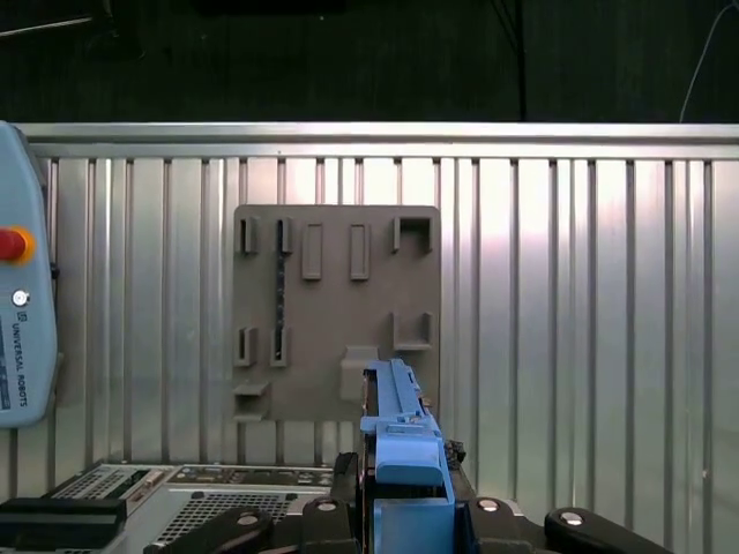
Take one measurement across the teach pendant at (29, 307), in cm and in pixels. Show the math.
Real span ≈ 26.9 cm
Edges: (29, 146), (29, 425)
Apparent span = 425 - 146 = 279 px
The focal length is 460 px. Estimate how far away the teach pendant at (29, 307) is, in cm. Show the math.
Depth = focal length × real span / apparent span = 460 × 26.9 / 279 = 44.4 cm
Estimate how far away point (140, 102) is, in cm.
128.8
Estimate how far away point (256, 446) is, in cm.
46.4
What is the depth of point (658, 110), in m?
1.279
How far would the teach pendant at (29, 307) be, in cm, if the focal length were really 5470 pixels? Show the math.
Depth = focal length × real span / apparent span = 5470 × 26.9 / 279 = 527.4 cm
